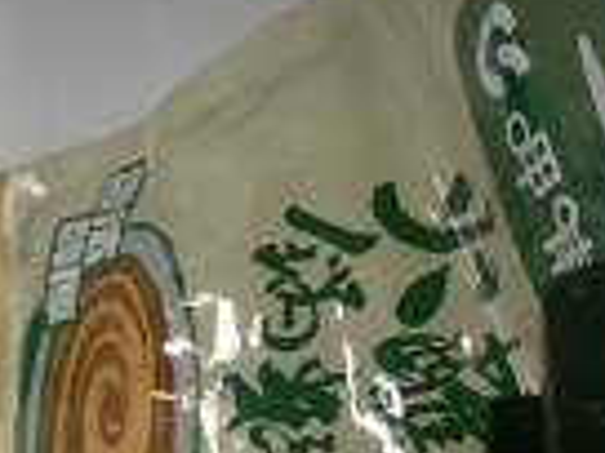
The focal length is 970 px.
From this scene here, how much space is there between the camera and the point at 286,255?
0.575ft

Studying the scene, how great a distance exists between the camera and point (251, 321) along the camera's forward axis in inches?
6.82

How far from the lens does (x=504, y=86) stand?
6.03 inches

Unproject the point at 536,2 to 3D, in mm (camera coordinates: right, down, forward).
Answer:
(37, -36, 151)

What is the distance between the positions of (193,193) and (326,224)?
30 mm

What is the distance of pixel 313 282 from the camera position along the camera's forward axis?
0.171 metres

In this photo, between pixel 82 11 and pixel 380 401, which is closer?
pixel 380 401

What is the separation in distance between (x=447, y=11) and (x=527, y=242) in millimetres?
54

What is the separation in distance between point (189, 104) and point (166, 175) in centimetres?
1.7

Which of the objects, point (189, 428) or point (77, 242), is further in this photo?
point (77, 242)

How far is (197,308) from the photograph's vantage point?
0.179 meters

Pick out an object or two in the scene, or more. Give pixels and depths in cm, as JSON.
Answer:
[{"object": "pouch", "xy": [273, 401], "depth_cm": 16.6}]

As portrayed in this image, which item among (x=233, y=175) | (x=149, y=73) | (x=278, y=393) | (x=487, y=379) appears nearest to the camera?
(x=487, y=379)

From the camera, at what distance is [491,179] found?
0.161m

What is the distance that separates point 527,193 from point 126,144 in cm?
9.3

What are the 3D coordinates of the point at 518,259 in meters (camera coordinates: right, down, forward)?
(0.035, 0.005, 0.154)

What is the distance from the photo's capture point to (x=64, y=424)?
0.610 feet

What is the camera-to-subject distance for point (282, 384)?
0.167 metres
